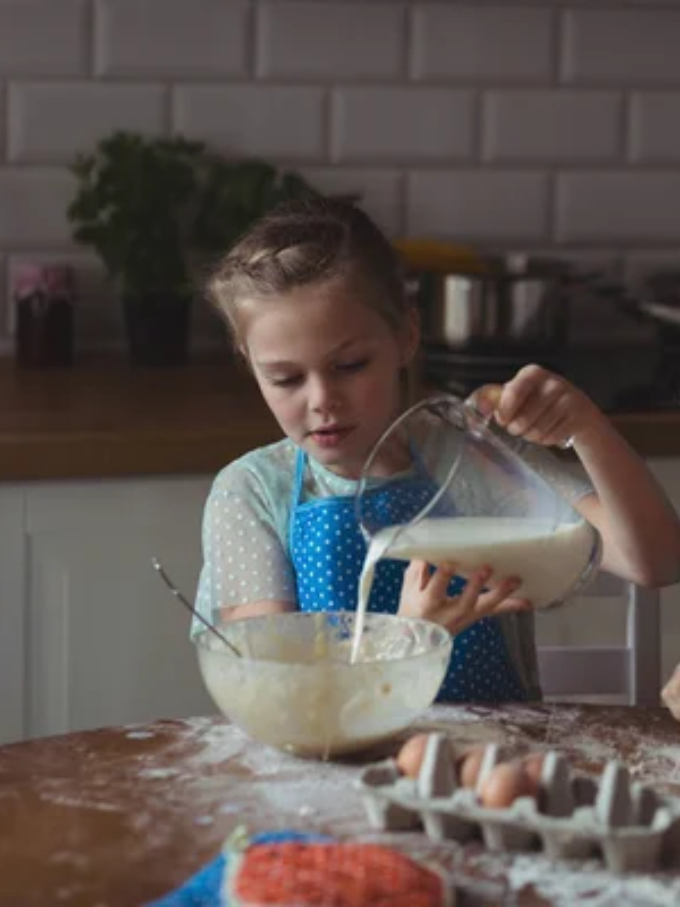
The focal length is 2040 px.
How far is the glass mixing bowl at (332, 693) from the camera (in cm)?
152.0
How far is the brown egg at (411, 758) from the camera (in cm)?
142.7
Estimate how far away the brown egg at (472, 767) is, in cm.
140.3
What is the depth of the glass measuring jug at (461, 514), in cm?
167.3
